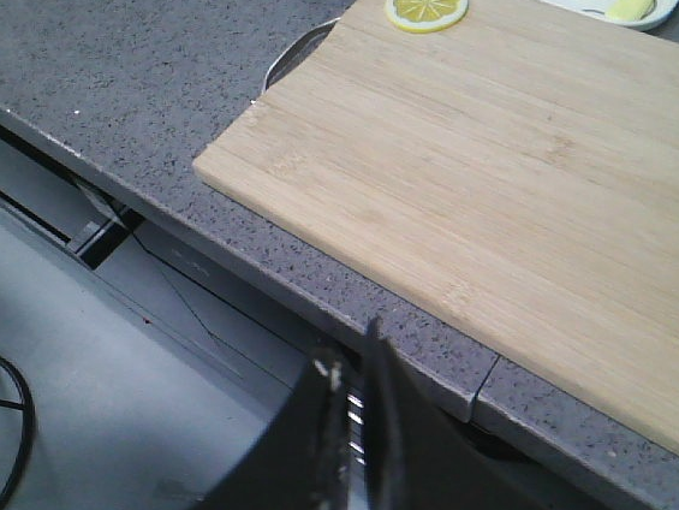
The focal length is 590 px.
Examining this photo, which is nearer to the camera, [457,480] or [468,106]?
[457,480]

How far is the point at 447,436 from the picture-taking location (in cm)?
8.2

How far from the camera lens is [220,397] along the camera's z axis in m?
1.207

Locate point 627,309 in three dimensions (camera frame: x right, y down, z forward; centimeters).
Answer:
(13.8, 2.6, 28.6)

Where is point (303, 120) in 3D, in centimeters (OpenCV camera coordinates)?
(-2.3, -8.6, 37.7)

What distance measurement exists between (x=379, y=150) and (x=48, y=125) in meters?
0.246

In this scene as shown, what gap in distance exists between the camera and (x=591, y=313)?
11.31 inches

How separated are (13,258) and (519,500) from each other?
1.606 metres

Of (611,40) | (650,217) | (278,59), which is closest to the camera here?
(650,217)

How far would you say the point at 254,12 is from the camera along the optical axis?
465 mm

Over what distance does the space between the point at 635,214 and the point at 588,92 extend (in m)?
0.092

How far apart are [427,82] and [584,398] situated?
0.700ft

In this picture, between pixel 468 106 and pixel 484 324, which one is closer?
pixel 484 324

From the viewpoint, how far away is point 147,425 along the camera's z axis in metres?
1.198

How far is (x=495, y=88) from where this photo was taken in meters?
0.370

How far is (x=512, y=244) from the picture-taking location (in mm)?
312

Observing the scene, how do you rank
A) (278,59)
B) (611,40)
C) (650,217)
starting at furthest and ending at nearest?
1. (278,59)
2. (611,40)
3. (650,217)

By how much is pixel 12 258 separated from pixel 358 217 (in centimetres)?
137.9

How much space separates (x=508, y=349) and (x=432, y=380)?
0.041m

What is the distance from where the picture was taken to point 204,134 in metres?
0.401

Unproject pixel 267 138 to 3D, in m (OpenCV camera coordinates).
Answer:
(-0.046, -0.074, 0.373)

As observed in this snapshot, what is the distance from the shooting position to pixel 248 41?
44.7 centimetres

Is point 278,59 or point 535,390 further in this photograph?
point 278,59
